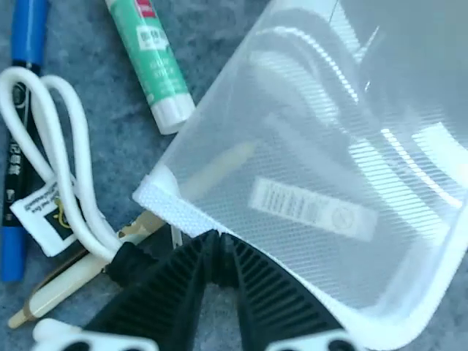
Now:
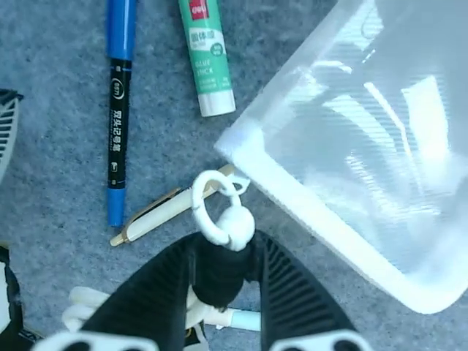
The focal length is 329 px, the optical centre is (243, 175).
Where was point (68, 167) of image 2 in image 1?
out of view
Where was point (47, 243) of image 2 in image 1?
out of view
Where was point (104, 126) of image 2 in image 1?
[4, 149]
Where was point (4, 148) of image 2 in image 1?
out of view
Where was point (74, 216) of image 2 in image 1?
out of view
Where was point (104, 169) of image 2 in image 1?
[1, 205]
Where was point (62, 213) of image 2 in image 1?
out of view
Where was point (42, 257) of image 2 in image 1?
out of view
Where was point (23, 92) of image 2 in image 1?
out of view
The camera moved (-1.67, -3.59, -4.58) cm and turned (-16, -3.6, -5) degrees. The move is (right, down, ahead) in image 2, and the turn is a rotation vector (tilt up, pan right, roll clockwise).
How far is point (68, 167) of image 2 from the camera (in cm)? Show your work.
In image 1: out of view, so can't triangulate
Depth ≈ 20.4 cm
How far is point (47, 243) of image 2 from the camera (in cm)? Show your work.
In image 1: out of view, so can't triangulate
Depth ≈ 21.9 cm
